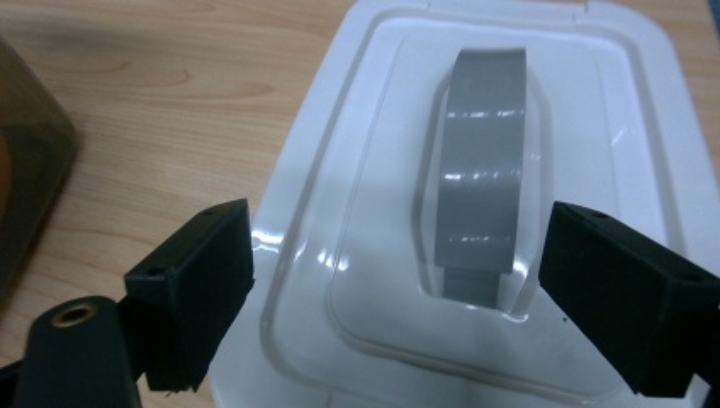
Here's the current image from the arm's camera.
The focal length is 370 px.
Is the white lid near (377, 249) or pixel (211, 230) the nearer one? pixel (211, 230)
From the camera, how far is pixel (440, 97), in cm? 18.5 centimeters
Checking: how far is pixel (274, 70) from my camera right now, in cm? 20.3 centimeters
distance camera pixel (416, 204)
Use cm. 15.5 centimeters
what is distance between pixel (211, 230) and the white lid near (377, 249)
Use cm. 8.2 centimeters
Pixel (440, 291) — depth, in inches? 5.3 inches
